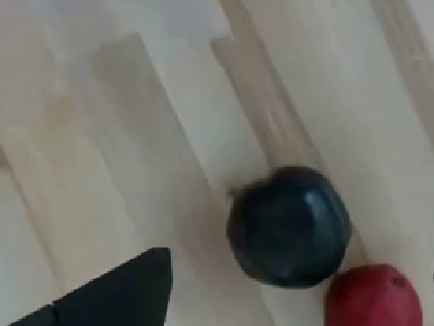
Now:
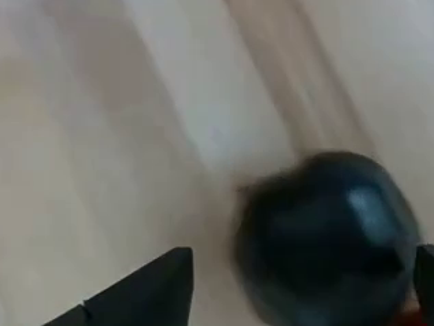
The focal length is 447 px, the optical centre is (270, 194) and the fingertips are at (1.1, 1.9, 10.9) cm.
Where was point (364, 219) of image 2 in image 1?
[313, 210]
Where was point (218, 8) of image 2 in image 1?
[217, 68]
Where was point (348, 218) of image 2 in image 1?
[303, 209]
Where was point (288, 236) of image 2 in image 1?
[263, 220]
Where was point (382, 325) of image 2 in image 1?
[325, 277]
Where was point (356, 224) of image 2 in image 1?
[308, 213]
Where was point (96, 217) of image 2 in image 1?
[127, 210]
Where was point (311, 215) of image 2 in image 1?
[278, 208]
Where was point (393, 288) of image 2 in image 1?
[332, 254]
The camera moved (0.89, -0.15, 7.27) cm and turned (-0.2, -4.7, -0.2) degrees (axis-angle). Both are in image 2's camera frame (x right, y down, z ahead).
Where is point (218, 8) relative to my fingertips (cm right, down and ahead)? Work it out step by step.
In image 1: (217, 68)
Lens distortion: small
Corrected for the turn = (217, 68) rotated by (0.2, 4.7, 0.2) degrees = (254, 67)
Parallax in y = 67 − 8 = 59 px
Pixels from centre = 67 − 194 = -127 px
Depth = (focal length × move down − pixels from centre × move ahead) / parallax = (447 × (-0.15) − (-127) × 7.27) / 59 = (-67.05 − (-923.29)) / 59 = 856.24 / 59 = 14.5 cm
Right of the camera = (x − centre x) × depth / focal length = (218 − 270) × 14.5 / 447 = -1.7 cm
Down from the camera = (y − centre y) × depth / focal length = (8 − 194) × 14.5 / 447 = -6.0 cm
Offset = (right, down, depth) − fingertips = (-1.7, -6.0, 14.5) − (1.1, 1.9, 10.9) = (-2.8, -7.9, 3.6) cm
Would closing now pinch that exact spot? no
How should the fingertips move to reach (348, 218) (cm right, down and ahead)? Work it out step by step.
In image 1: (303, 209)
Lens distortion: small, but there's too little parallax to triangulate reliably
Estimated depth ≈ 11.5 cm
Right of the camera = (x − centre x) × depth / focal length = (348 − 270) × 11.5 / 447 = 2.0 cm
Down from the camera = (y − centre y) × depth / focal length = (218 − 194) × 11.5 / 447 = 0.6 cm
Offset = (right, down, depth) − fingertips = (2.0, 0.6, 11.5) − (1.1, 1.9, 10.9) = (0.9, -1.3, 0.6) cm
Would closing now pinch that exact spot? maybe
